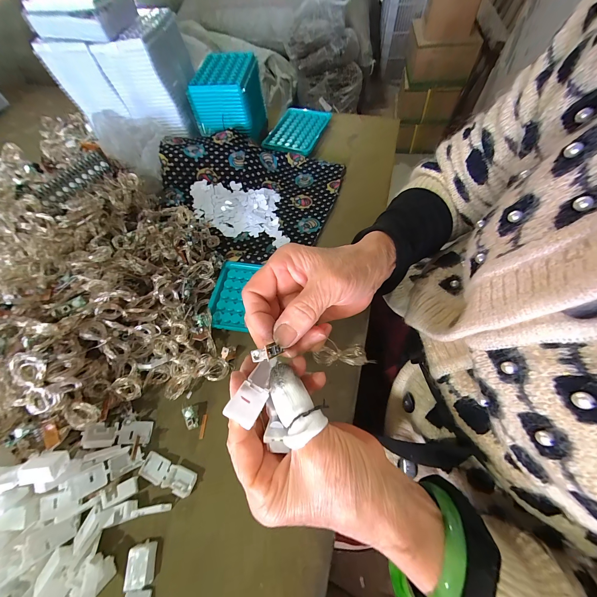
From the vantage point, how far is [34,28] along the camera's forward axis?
35.1cm

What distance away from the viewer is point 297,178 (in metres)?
0.428

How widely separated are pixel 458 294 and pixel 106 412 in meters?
0.359

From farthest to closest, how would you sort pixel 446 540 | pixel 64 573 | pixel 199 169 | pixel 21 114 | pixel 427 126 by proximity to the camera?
pixel 427 126 → pixel 21 114 → pixel 199 169 → pixel 64 573 → pixel 446 540

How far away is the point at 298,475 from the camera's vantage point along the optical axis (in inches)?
5.83

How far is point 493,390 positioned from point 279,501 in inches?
6.26

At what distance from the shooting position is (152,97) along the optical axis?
408 millimetres

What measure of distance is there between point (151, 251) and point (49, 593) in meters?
0.304

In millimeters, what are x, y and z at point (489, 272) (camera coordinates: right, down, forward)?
(135, -18, 177)

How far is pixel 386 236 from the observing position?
0.227 metres

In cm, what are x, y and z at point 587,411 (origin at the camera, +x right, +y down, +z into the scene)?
(14.5, 5.7, 12.5)

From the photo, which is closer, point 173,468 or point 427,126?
point 173,468

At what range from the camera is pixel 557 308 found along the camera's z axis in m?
0.134

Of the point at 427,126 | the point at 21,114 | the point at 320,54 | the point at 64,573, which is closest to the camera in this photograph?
the point at 64,573

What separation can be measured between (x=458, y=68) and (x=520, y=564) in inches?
73.21

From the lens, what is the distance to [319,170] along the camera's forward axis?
1.422 feet

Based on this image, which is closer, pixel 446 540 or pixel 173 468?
pixel 446 540

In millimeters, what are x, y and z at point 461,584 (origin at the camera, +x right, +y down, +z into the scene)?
(94, 165, 144)

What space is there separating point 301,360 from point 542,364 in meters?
0.147

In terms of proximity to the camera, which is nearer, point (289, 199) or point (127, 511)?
point (127, 511)

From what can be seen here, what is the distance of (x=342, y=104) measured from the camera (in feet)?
4.466

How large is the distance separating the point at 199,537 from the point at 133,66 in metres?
0.593

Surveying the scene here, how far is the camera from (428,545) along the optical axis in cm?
15.1
